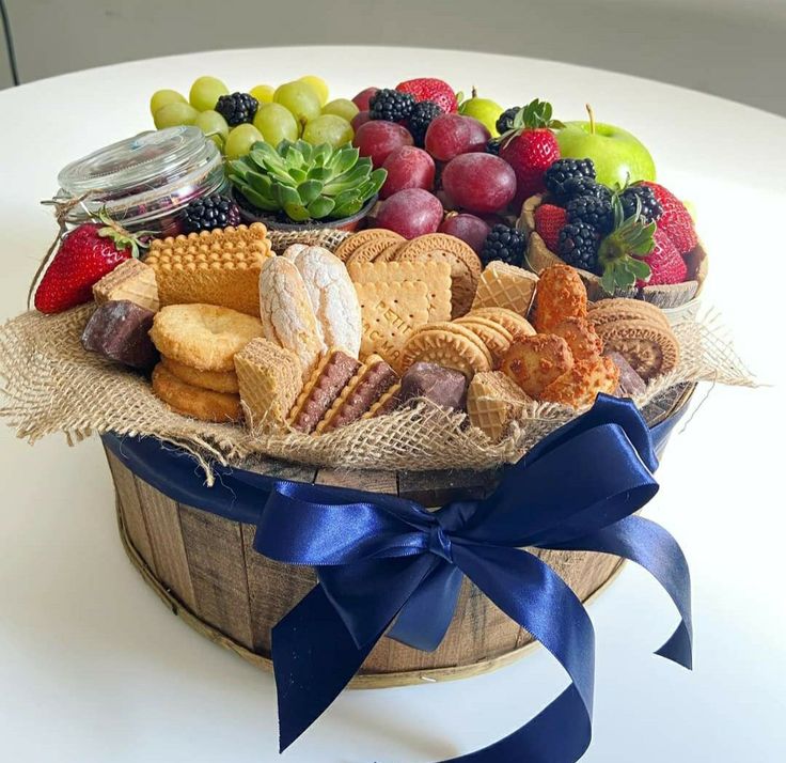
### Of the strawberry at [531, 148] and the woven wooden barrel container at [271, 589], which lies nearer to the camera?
woven wooden barrel container

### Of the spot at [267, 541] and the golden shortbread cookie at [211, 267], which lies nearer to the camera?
spot at [267, 541]

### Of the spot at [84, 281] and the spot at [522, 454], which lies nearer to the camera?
spot at [522, 454]

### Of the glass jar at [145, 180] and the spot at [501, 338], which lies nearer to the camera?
spot at [501, 338]

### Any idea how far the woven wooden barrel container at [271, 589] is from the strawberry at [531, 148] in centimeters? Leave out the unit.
33.3

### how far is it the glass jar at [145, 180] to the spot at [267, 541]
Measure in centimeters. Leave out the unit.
27.4

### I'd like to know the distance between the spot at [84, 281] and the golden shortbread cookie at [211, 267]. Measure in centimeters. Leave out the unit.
7.4

